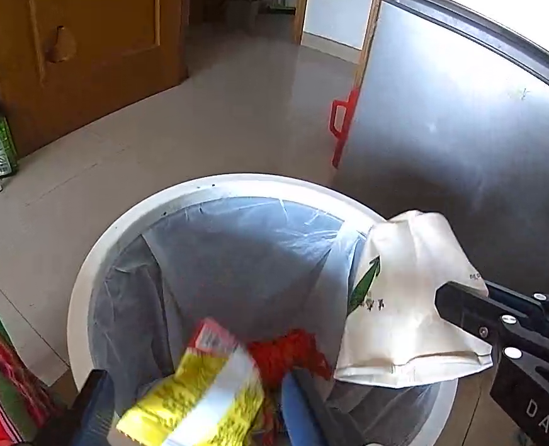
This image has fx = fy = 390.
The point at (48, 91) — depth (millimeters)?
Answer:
Roughly 1011 millimetres
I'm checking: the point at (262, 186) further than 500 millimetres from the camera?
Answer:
No
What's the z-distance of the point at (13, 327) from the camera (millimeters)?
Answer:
Roughly 637 millimetres
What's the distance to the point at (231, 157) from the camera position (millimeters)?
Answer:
Roughly 1207 millimetres
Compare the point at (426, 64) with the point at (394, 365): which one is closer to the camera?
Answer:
The point at (394, 365)
